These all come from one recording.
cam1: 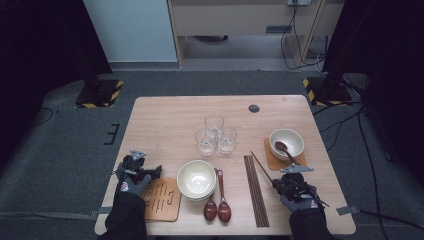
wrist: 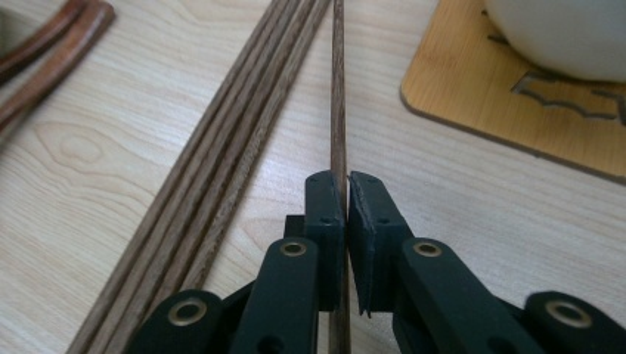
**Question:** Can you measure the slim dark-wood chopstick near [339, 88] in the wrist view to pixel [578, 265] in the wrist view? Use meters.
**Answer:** 0.116

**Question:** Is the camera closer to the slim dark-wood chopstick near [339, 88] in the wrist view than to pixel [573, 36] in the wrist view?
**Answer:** No.

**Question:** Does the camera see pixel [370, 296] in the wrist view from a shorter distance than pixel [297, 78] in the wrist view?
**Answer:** Yes.

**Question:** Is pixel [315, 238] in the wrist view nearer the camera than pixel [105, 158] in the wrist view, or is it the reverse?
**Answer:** pixel [315, 238] in the wrist view

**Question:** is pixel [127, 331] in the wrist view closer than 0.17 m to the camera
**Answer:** Yes.

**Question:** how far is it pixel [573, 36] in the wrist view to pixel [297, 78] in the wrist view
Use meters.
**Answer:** 0.110

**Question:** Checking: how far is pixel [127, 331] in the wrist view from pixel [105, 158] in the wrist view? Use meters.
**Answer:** 0.082

